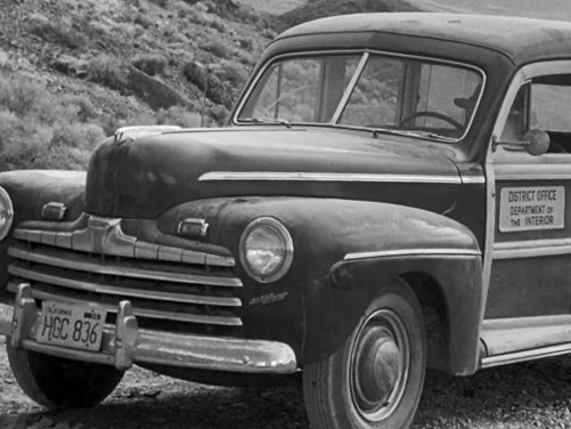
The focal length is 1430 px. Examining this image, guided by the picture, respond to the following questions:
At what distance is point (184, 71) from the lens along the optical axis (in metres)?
33.5

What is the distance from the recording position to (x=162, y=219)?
595cm

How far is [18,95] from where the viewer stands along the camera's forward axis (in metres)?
23.3

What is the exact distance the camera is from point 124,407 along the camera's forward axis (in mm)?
7149

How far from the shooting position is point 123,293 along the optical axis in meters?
5.93

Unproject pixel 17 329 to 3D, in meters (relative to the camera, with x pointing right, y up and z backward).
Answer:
(-1.14, -0.49, -6.20)

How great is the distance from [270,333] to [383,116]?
5.97ft

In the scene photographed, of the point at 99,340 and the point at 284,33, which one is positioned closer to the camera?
the point at 99,340

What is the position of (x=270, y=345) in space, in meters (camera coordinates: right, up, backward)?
(-0.06, -0.51, -5.63)

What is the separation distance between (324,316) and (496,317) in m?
1.57

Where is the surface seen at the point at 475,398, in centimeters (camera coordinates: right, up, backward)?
(103, -99, -769)

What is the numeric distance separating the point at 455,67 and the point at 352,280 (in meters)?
1.76

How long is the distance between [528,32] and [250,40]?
1385 inches

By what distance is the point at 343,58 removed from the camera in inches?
290

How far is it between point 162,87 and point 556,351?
74.6ft

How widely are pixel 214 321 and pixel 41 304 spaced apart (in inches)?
38.6

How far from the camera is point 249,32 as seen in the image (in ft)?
147

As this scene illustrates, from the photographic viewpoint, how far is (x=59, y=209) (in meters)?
6.38

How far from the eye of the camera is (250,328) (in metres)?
5.69

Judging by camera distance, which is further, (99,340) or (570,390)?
(570,390)
